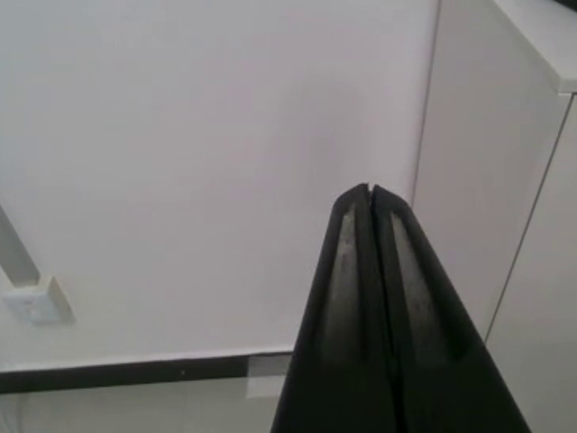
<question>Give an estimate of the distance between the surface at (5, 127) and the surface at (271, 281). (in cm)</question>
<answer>45.5 cm.</answer>
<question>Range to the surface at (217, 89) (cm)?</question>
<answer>65.7 cm.</answer>
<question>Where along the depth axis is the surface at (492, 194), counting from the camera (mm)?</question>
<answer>471 mm.</answer>
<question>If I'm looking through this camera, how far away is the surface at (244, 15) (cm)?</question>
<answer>60.0 cm.</answer>
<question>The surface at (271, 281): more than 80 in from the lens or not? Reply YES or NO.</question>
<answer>NO.</answer>
